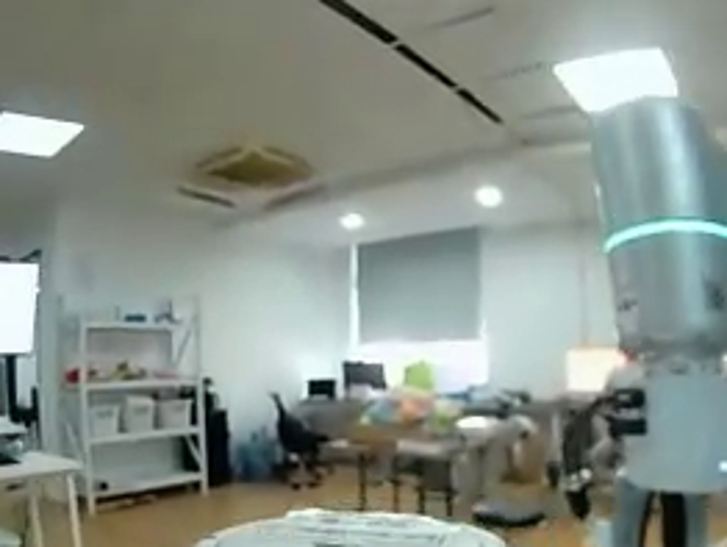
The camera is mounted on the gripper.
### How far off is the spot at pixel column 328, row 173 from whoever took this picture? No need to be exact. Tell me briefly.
Around 4.8 meters.

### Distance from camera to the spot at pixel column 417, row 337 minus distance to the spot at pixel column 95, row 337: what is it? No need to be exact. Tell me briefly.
Estimated 1.0 meters.

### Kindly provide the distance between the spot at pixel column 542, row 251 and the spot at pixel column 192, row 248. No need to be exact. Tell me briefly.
They're about 3.3 meters apart.

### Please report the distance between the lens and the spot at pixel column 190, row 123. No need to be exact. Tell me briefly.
I'd estimate 3.7 meters.

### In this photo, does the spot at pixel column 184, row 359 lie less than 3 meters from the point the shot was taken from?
No

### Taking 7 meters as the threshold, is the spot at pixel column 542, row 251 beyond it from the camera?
No

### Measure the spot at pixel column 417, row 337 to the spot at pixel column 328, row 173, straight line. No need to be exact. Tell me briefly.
Around 1.9 meters, point to point.

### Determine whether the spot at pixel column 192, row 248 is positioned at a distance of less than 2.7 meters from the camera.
No

